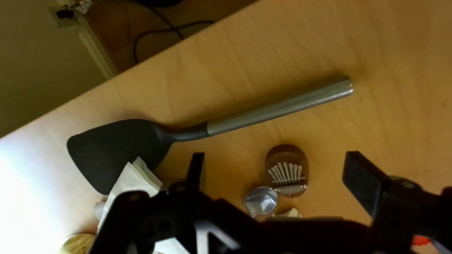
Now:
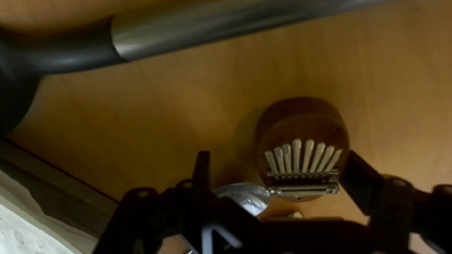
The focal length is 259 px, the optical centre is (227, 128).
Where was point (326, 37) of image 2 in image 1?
[287, 119]
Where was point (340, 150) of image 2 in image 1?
[300, 166]
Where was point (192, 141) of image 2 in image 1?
[236, 168]
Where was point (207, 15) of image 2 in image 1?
[238, 119]
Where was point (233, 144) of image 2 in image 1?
[255, 169]
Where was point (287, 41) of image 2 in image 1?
[271, 122]
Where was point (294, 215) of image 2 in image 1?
[292, 212]
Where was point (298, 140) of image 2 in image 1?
[280, 162]
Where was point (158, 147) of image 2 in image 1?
[219, 172]
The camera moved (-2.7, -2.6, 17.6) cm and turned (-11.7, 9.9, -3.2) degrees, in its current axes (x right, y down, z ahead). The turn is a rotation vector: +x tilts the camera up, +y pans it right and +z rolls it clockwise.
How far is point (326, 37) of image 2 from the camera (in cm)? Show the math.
In image 1: (287, 119)
Lens distortion: small
Without the rotation = (287, 119) rotated by (11.7, -9.9, 3.2) degrees = (244, 68)
Shift in x = 244 - 326 = -82 px
Pixels from centre = 244 - 227 = 17 px
Depth = (focal length * move right - pixels from centre * move ahead) / shift = (259 * (-2.7) - 17 * 17.6) / (-82) = (-699.3 - 299.2) / (-82) = -998.5 / (-82) = 12.2 cm
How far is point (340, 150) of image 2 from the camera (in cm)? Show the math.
In image 1: (300, 166)
Lens distortion: small
Without the rotation = (300, 166) rotated by (11.7, -9.9, 3.2) degrees = (252, 115)
Shift in x = 252 - 340 = -88 px
Pixels from centre = 252 - 227 = 25 px
Depth = (focal length * move right - pixels from centre * move ahead) / shift = (259 * (-2.7) - 25 * 17.6) / (-88) = (-699.3 - 440) / (-88) = -1139.3 / (-88) = 12.9 cm
